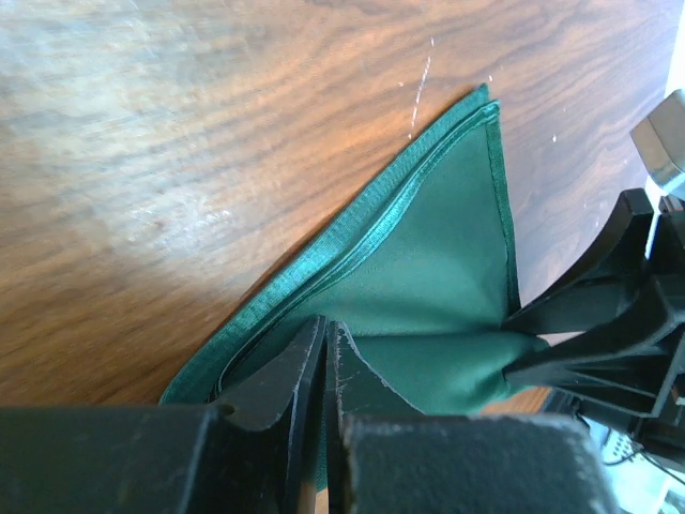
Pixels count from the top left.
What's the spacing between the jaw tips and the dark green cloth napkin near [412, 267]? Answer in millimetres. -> 60 mm.
